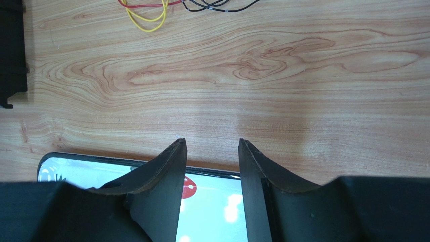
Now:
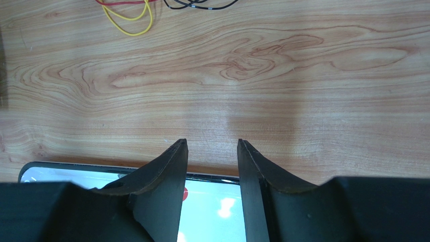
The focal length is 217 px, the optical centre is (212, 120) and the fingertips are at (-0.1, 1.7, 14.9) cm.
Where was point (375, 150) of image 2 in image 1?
[384, 152]
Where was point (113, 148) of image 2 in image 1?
[127, 142]
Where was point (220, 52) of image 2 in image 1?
[234, 53]
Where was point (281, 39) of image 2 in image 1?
[293, 42]
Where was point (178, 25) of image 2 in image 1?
[195, 27]
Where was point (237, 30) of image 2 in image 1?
[251, 32]
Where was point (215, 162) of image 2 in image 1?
[225, 159]
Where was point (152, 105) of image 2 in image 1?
[166, 102]
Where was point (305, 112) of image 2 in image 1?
[314, 112]
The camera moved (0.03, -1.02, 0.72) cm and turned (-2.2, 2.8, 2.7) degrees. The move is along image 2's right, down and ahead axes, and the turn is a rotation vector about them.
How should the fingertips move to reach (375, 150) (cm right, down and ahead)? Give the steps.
Match in image 1: (384, 152)
Lens distortion: small
Without the rotation = (384, 152) rotated by (2.2, -2.8, -2.7) degrees = (368, 135)
Disparity in y = 135 - 150 = -15 px
Pixels from centre = 135 - 120 = 15 px
Depth = (focal length * move down - pixels from centre * move ahead) / disparity = (217 * (-1.02) - 15 * 0.72) / (-15) = (-221.34 - 10.8) / (-15) = -232.14 / (-15) = 15.5 cm
Right of the camera ≈ 11.8 cm
Down from the camera ≈ 2.2 cm
Offset = (right, down, depth) - fingertips = (11.8, 2.2, 15.5) - (-0.1, 1.7, 14.9) = (11.9, 0.5, 0.6) cm
Is that point where the fingertips would close? no
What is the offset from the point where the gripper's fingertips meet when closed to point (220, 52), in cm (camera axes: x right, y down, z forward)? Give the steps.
Match in image 1: (234, 53)
Lens distortion: small
Without the rotation = (234, 53) rotated by (2.2, -2.8, -2.7) degrees = (220, 43)
Disparity in y = 43 - 52 = -9 px, too small to triangulate
Depth ≈ 18.7 cm
Right of the camera = (x - centre x) * depth / focal length = (220 - 212) * 18.7 / 217 = 0.7 cm
Down from the camera = (y - centre y) * depth / focal length = (52 - 120) * 18.7 / 217 = -5.9 cm
Offset = (right, down, depth) - fingertips = (0.7, -5.9, 18.7) - (-0.1, 1.7, 14.9) = (0.8, -7.6, 3.8) cm
Is that point where the fingertips would close? no
